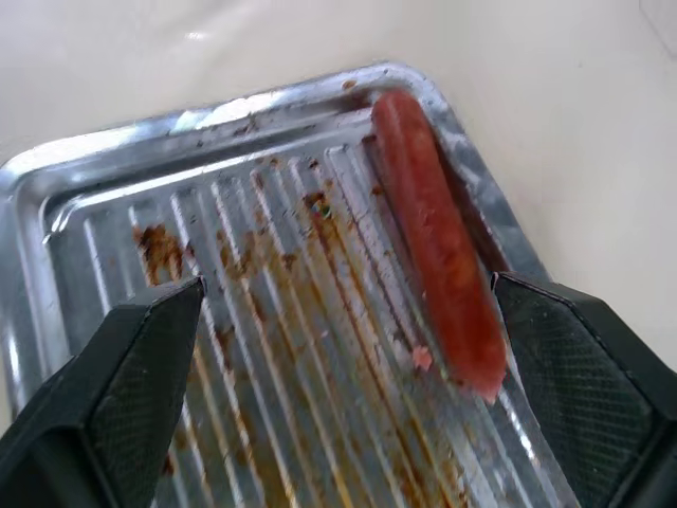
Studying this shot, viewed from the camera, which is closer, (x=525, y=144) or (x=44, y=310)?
(x=44, y=310)

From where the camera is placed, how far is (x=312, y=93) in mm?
157

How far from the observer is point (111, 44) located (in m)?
0.17

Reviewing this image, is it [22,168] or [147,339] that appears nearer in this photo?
[147,339]

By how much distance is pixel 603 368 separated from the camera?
0.06m

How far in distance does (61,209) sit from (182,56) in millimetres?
86

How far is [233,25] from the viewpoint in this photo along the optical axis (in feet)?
0.60

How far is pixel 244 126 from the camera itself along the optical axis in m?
0.15

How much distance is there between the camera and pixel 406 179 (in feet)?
0.47

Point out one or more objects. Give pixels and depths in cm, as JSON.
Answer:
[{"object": "dark-red sausage", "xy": [438, 238], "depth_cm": 13.3}]

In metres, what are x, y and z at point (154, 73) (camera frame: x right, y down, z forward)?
(-0.072, -0.074, 0.171)

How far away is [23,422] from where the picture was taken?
55 mm

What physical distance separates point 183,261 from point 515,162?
0.13 m

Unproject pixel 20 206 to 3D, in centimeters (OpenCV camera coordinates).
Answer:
(-9.2, -1.4, 12.3)

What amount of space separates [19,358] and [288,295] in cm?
7.5

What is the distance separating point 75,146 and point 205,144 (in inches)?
1.56

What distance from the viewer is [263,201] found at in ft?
0.49

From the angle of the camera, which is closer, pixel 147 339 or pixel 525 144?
pixel 147 339
